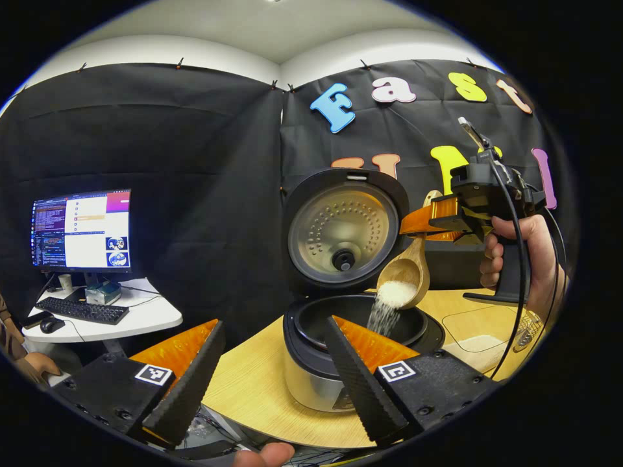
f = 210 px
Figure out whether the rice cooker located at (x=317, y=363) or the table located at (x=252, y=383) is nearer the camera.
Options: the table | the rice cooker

the rice cooker

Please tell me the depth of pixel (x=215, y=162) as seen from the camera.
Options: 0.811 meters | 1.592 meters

0.811 meters

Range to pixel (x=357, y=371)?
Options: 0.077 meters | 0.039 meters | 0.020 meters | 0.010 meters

0.077 meters

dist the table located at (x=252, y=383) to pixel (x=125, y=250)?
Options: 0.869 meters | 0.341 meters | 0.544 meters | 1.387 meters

0.544 meters

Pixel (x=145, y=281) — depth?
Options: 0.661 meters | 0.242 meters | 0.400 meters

0.661 meters

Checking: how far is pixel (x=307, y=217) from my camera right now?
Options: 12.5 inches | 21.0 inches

12.5 inches

